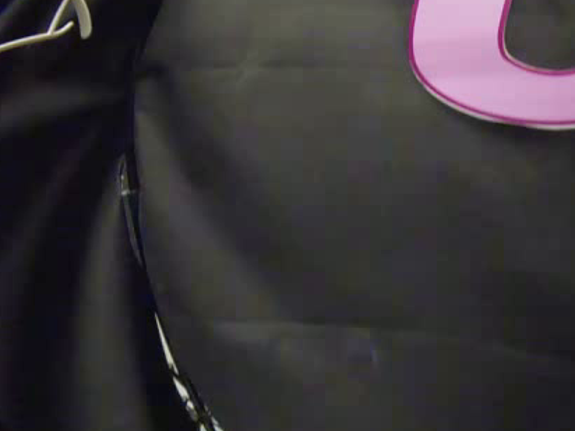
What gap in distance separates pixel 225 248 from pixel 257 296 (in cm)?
7.9

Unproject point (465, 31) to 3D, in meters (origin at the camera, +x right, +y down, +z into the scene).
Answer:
(0.142, -0.214, 0.391)

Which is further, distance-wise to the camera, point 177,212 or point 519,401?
point 177,212

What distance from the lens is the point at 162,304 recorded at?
2.113 feet

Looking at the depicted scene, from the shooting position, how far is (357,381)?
0.518 m

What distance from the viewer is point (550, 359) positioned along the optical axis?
402 mm

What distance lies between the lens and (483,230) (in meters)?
0.414

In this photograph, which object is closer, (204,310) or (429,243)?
(429,243)

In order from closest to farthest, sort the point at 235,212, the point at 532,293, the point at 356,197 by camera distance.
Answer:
the point at 532,293, the point at 356,197, the point at 235,212

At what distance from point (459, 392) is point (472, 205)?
260 millimetres

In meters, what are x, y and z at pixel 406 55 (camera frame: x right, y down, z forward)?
(0.097, -0.187, 0.425)

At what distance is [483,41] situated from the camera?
385 mm

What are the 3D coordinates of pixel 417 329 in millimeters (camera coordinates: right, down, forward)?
(145, 146, 469)

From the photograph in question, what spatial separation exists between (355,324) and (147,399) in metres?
0.342

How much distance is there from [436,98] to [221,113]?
25.1 centimetres

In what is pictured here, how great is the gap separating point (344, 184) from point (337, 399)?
0.309 m

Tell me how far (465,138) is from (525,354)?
280mm

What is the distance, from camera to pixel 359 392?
522 millimetres

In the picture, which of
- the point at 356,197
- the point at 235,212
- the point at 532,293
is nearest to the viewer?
the point at 532,293

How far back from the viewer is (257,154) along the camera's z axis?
52.2 centimetres

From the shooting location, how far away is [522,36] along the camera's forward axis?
368mm

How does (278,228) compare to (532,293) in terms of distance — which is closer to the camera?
(532,293)

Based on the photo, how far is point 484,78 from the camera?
0.391 m
